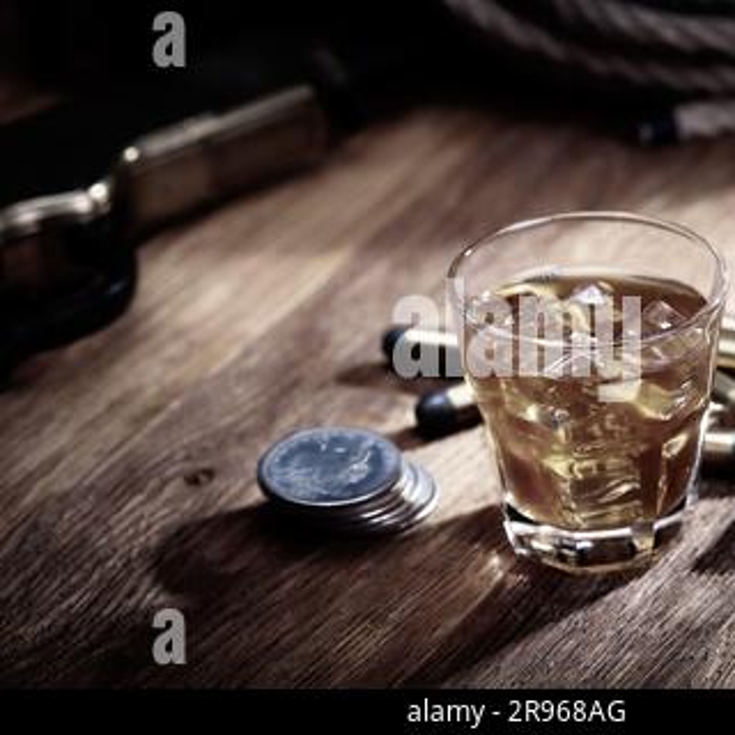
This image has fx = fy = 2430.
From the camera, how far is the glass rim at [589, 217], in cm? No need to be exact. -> Approx. 67 cm
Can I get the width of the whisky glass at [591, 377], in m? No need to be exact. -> Approx. 0.06 m
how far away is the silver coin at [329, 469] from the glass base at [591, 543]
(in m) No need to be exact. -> Approx. 0.08 m
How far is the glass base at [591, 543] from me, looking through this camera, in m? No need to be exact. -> Approx. 0.65 m
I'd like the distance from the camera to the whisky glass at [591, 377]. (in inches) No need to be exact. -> Approx. 24 in
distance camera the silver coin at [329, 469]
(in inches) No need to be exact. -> Approx. 27 in
